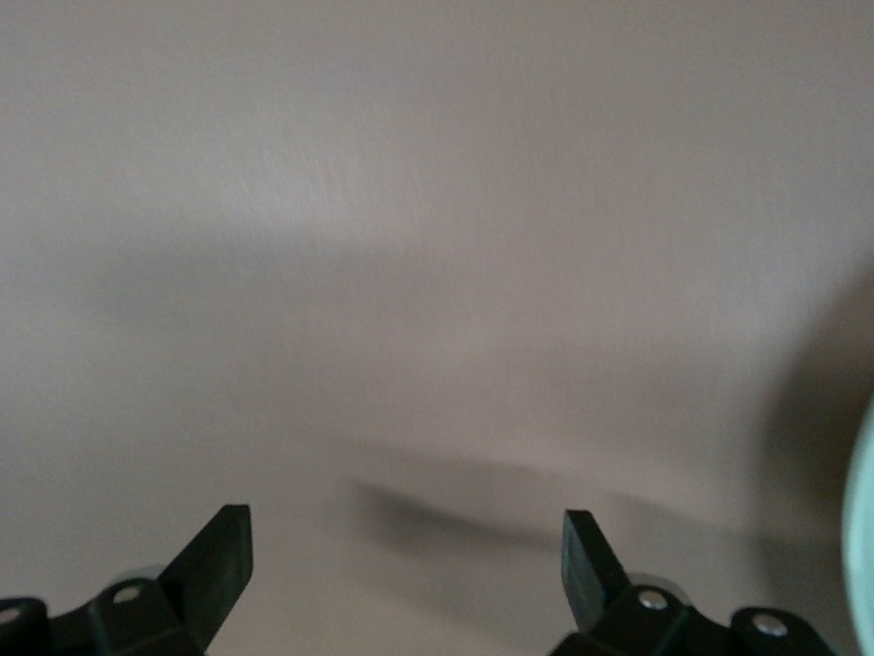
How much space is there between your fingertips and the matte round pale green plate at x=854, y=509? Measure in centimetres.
Approx. 12.9 centimetres
